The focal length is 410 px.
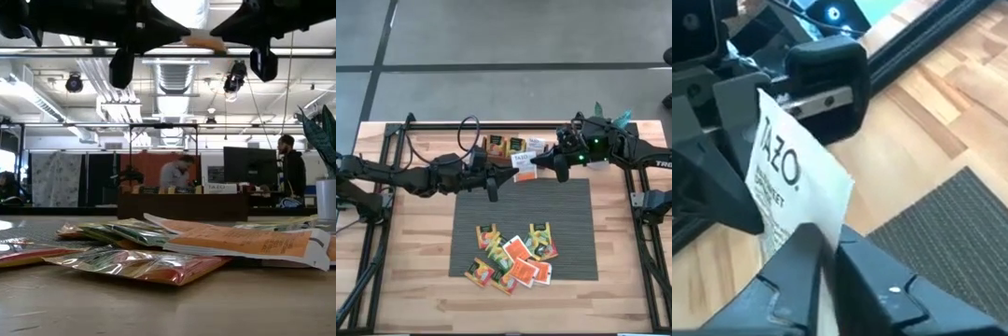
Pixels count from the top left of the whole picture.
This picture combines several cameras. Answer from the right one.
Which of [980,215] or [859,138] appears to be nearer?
[980,215]

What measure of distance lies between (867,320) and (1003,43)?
559 mm

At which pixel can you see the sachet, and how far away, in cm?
[797,219], 11.0 cm

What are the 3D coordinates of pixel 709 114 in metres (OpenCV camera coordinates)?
(-0.068, -0.028, 0.208)

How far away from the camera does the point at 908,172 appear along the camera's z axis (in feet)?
1.68

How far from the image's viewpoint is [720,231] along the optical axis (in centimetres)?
66.2

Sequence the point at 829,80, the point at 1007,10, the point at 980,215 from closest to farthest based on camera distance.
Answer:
the point at 829,80 < the point at 980,215 < the point at 1007,10

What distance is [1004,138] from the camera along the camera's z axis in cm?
46.6

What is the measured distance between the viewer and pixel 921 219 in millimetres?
459

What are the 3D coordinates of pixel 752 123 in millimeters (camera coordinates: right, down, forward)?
(-40, -20, 184)

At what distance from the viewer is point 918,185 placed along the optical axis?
49.4 cm

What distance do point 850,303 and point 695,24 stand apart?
0.17 metres

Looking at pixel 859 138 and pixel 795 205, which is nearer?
pixel 795 205

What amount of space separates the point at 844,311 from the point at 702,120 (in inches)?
5.80

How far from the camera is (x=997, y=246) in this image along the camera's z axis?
1.295 feet

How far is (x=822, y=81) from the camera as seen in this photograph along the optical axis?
0.23 meters

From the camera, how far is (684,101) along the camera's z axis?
18.2 cm

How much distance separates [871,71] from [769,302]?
0.64 meters
